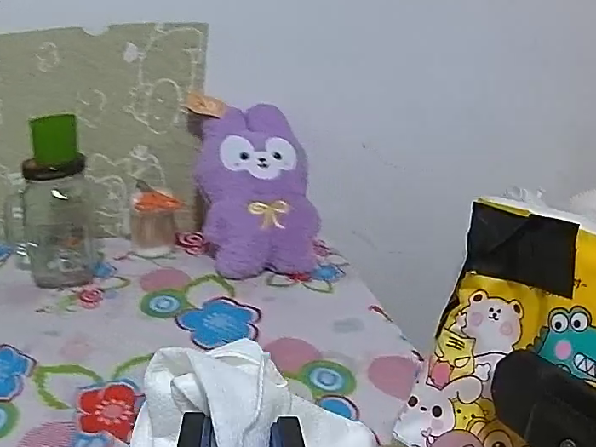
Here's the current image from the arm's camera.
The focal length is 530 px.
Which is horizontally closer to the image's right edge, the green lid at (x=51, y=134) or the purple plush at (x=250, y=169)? The purple plush.
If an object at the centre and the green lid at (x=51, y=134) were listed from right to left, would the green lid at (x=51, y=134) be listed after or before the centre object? After.
